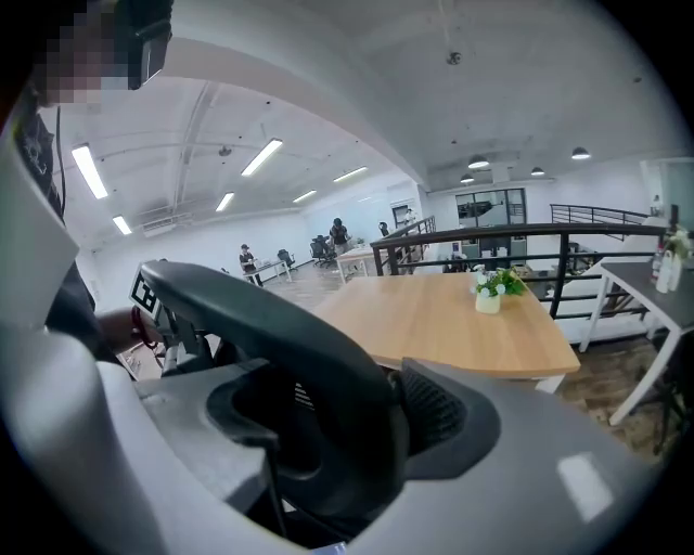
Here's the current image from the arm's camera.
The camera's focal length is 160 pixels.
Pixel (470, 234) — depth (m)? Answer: 1.056 meters, roughly.
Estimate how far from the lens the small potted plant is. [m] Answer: 0.509 meters, roughly.
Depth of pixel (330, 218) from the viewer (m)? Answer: The depth is 5.931 meters.
